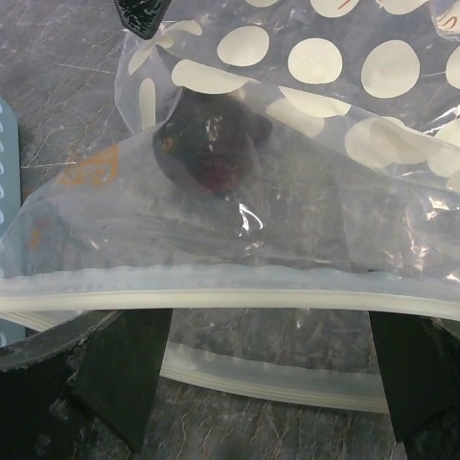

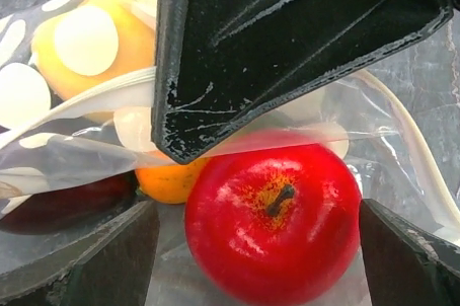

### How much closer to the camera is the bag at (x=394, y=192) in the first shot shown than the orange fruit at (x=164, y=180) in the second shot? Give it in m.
0.028 meters

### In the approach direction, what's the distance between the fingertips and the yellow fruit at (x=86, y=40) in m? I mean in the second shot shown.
0.062 meters

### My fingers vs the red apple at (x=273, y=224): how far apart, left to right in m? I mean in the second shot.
Right by 0.006 meters

